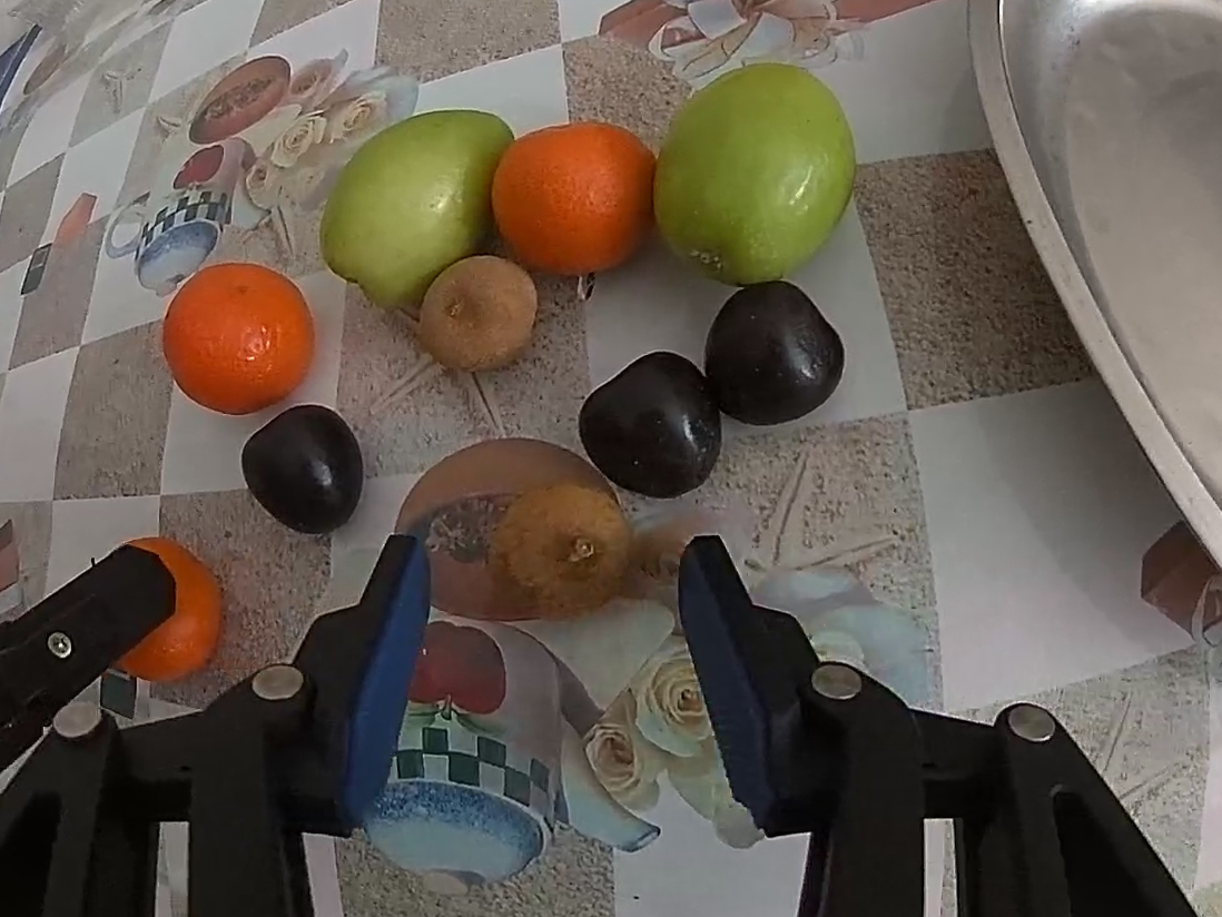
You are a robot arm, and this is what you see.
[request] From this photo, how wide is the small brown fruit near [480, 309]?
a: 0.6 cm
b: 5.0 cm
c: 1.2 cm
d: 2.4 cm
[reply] d: 2.4 cm
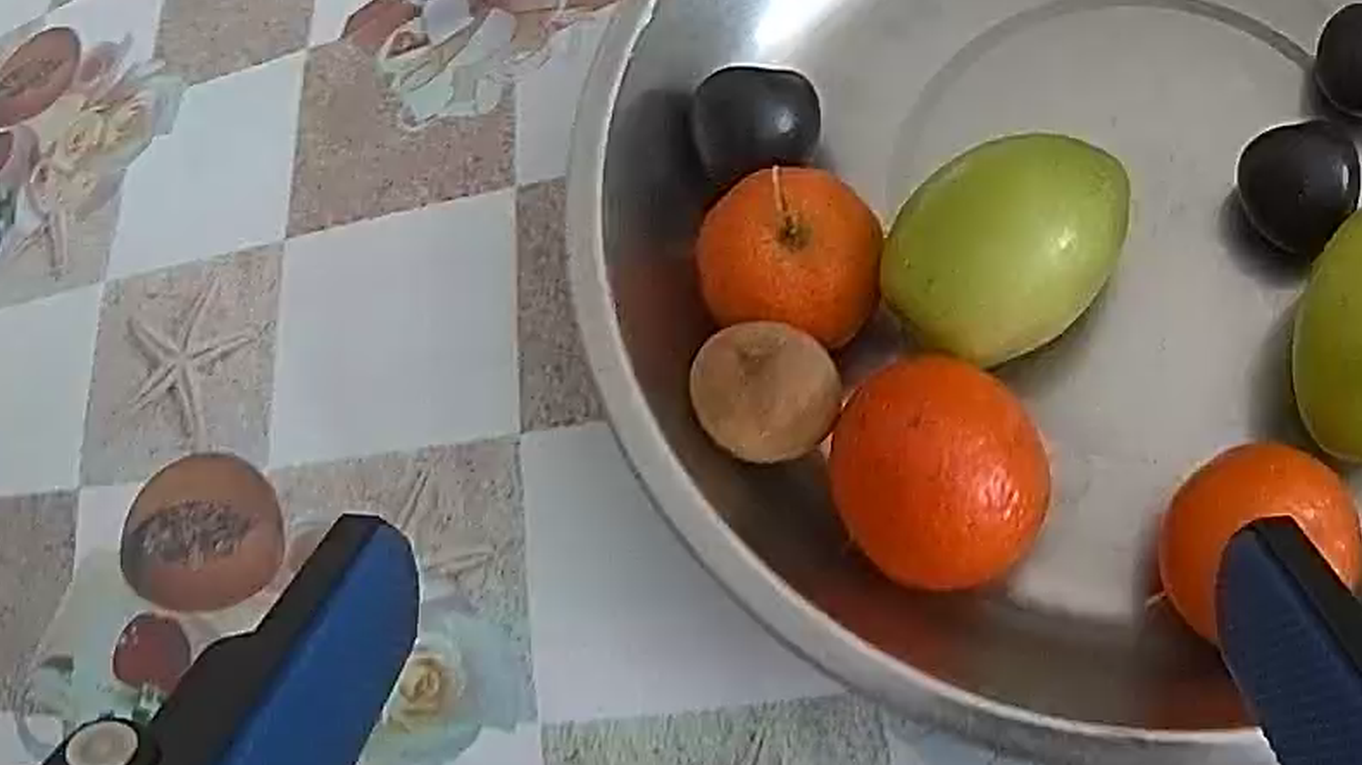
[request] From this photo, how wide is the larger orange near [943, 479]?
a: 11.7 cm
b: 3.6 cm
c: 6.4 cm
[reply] b: 3.6 cm
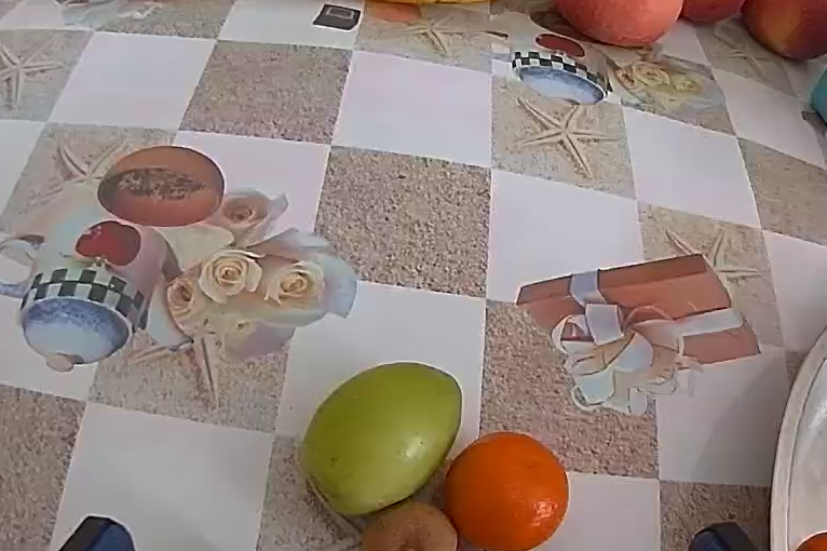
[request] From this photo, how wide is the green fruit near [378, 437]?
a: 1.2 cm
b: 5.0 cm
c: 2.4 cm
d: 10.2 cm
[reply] b: 5.0 cm
